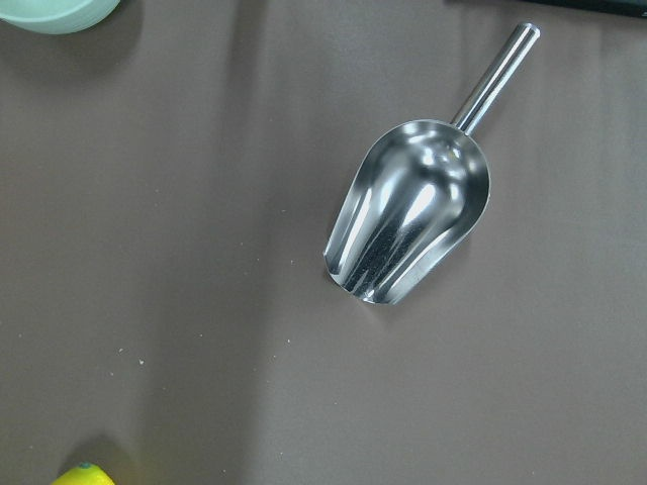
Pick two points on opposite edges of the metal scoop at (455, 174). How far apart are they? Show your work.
Real size ≈ 8.4 cm
Opposite edges: (404, 123), (485, 204)
Size in pixels = √((485 − 404)² + (204 − 123)²) = 115 px
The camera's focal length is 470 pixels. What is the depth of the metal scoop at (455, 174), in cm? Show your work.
Distance = focal length × real size ÷ size in pixels = 470 × 8.4 ÷ 115 = 34.3 cm
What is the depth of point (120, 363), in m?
0.371
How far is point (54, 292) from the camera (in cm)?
37.6
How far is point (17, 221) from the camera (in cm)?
38.1
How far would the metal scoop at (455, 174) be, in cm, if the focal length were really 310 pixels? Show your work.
Distance = focal length × real size ÷ size in pixels = 310 × 8.4 ÷ 115 = 22.6 cm
